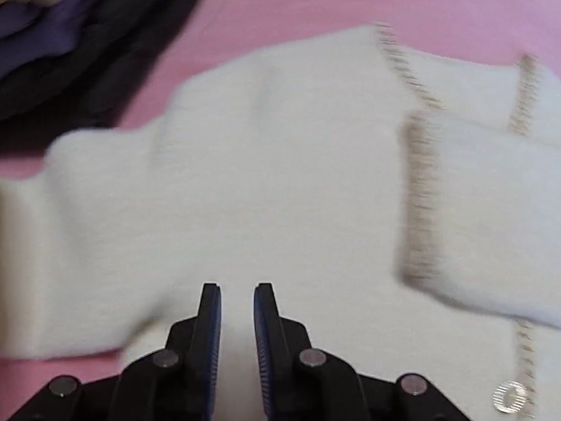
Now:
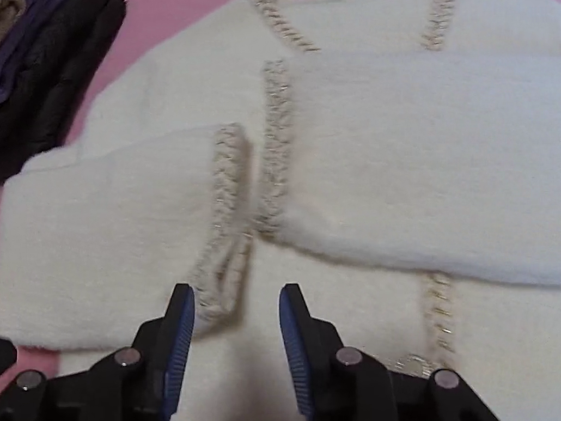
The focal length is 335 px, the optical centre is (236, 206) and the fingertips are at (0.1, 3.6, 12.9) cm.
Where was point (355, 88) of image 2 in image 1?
[475, 155]
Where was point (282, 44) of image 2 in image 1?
[405, 91]
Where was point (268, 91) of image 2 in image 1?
[411, 139]
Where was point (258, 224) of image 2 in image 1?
[410, 267]
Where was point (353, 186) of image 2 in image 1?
[477, 242]
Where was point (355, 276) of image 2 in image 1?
[469, 318]
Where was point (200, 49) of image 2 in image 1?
[323, 68]
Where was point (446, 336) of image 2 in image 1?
[528, 369]
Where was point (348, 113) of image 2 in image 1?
[472, 176]
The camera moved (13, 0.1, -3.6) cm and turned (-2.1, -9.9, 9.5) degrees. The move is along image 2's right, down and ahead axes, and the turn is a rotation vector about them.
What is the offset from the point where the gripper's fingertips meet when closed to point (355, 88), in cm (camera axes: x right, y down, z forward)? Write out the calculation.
Match in image 1: (475, 155)
Lens distortion: too large to triangulate
Depth by eye ≈ 21.3 cm
Right of the camera ≈ 8.3 cm
Down from the camera ≈ -8.3 cm
From the fingertips = (right, down, depth) - fingertips = (8.3, -8.3, 21.3) - (0.1, 3.6, 12.9) = (8.2, -11.9, 8.4) cm
Between the fingers? no
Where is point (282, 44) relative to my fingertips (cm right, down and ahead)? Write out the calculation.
Match in image 1: (405, 91)
Lens distortion: too large to triangulate
Depth by eye ≈ 25.3 cm
Right of the camera ≈ 3.8 cm
Down from the camera ≈ -13.4 cm
From the fingertips = (right, down, depth) - fingertips = (3.8, -13.4, 25.3) - (0.1, 3.6, 12.9) = (3.7, -17.0, 12.4) cm
Between the fingers? no
